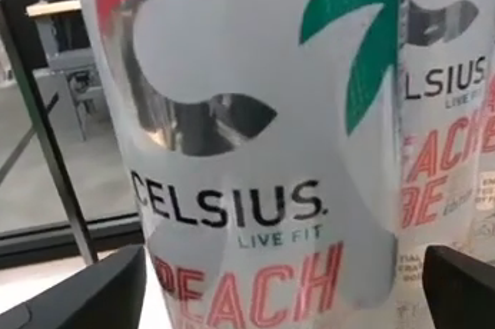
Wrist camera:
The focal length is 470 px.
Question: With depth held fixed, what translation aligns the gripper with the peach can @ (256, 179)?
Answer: left 0.3 inches / up 1.2 inches

